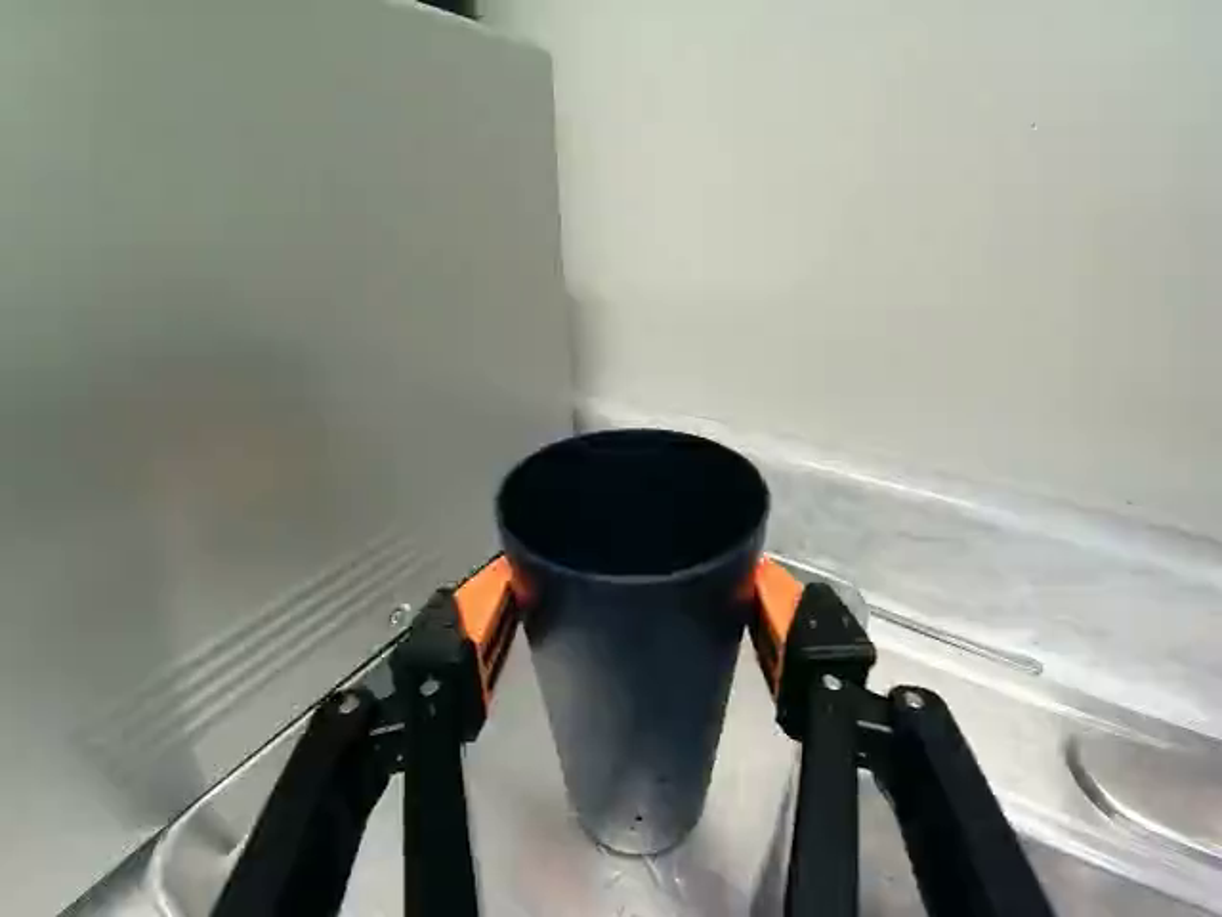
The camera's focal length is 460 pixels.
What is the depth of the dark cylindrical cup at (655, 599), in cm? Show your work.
Actual span ≈ 14.8 cm
Opposite edges: (613, 433), (706, 794)
Span in the image = √((706 - 613)² + (794 - 433)²) = 373 px
Depth = focal length × actual span / span in the image = 460 × 14.8 / 373 = 18.3 cm
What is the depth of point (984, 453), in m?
0.290
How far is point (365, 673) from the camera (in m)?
0.254
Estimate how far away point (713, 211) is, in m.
0.307
